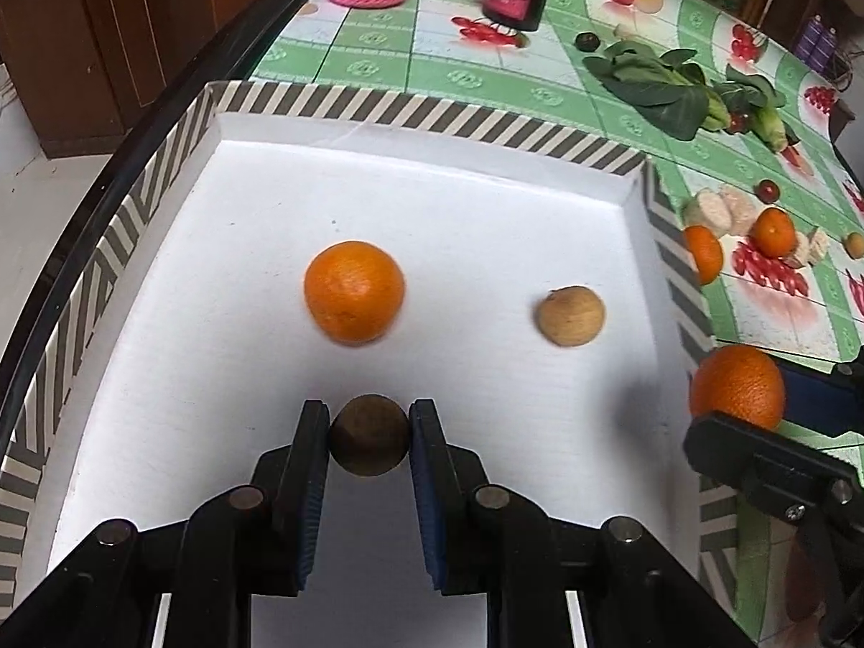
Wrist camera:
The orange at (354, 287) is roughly 0.033 metres across.
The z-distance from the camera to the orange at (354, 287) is 0.139 metres.
